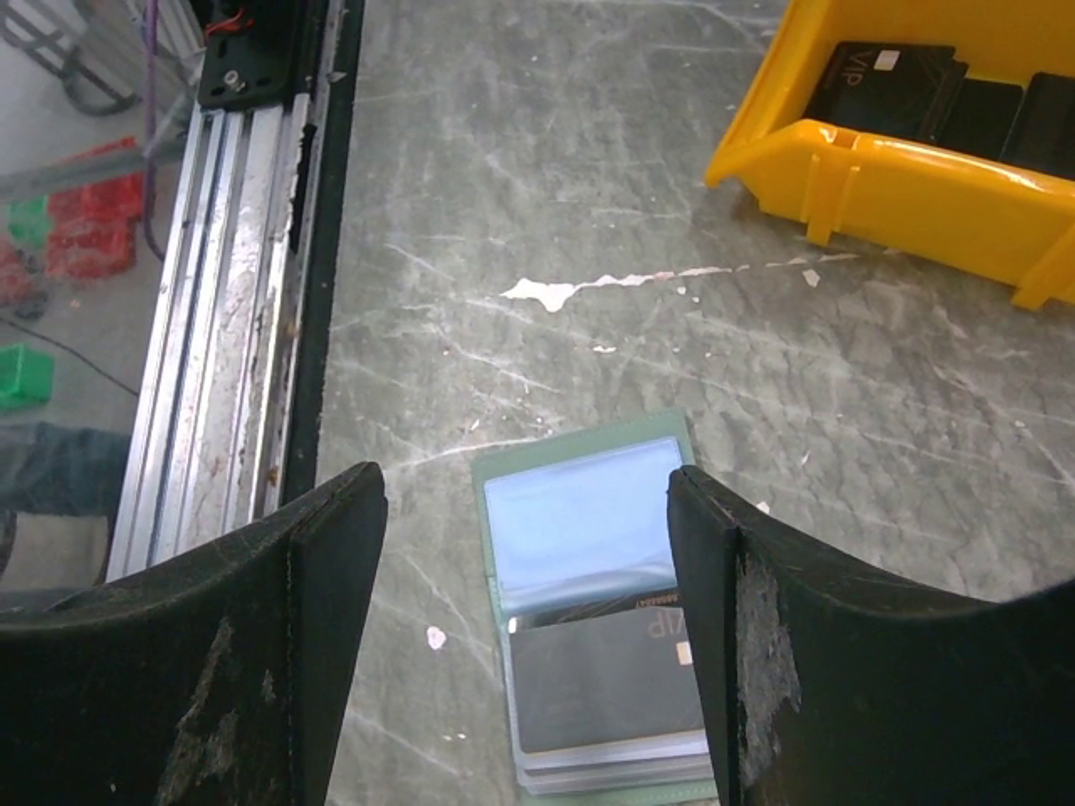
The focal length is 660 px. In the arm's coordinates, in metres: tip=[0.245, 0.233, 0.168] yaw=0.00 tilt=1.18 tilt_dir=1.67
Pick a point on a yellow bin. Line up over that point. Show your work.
Yellow bin: pixel (991, 219)
Spot straight below the gripper: (629, 532)
Offset right in the image ≈ 0.144 m
Offset up in the image ≈ 0.105 m
Image right, in the arm's axes = (cos(yaw), sin(yaw)) = (cos(0.00), sin(0.00)) = (1.000, 0.000)
Image up, in the arm's axes = (-sin(yaw), cos(yaw)) = (0.000, 1.000)
Move = offset right × image right + offset up × image up = 0.144 × (1.000, 0.000) + 0.105 × (0.000, 1.000) = (0.144, 0.105) m
Goal = tip + move = (0.245, 0.233) + (0.144, 0.105) = (0.389, 0.338) m
Distance to move = √(0.144² + 0.105²) = 0.178 m
Lined up before the move (within 0.02 m)? 0.178 ≥ 0.02, so no
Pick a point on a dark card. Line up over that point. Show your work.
Dark card: pixel (879, 88)
Spot straight below the gripper: (629, 532)
Offset right in the image ≈ 0.127 m
Offset up in the image ≈ 0.203 m
Image right, in the arm's axes = (cos(yaw), sin(yaw)) = (cos(0.00), sin(0.00)) = (1.000, 0.000)
Image up, in the arm's axes = (-sin(yaw), cos(yaw)) = (0.000, 1.000)
Move = offset right × image right + offset up × image up = 0.127 × (1.000, 0.000) + 0.203 × (0.000, 1.000) = (0.127, 0.203) m
Goal = tip + move = (0.245, 0.233) + (0.127, 0.203) = (0.372, 0.436) m
Distance to move = √(0.127² + 0.203²) = 0.239 m
Lined up before the move (within 0.02 m)? 0.239 ≥ 0.02, so no
